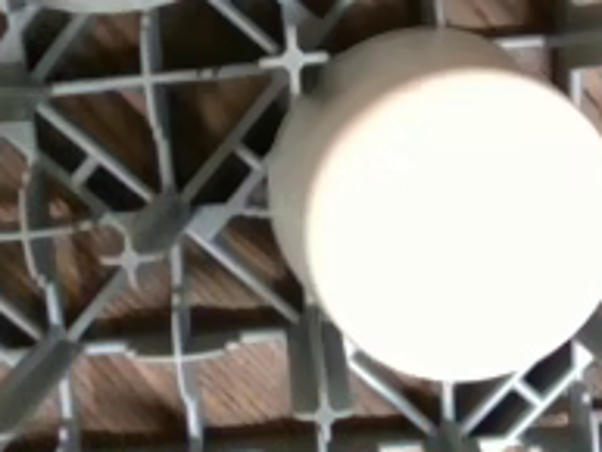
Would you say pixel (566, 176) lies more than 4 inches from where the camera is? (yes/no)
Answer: Yes.
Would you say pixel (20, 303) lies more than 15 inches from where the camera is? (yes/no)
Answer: No.
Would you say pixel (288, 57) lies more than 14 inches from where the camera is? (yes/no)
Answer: No.
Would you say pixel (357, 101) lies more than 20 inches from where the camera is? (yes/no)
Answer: No.
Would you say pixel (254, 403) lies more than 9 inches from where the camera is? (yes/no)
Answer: Yes.
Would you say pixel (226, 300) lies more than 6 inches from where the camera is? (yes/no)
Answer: Yes.
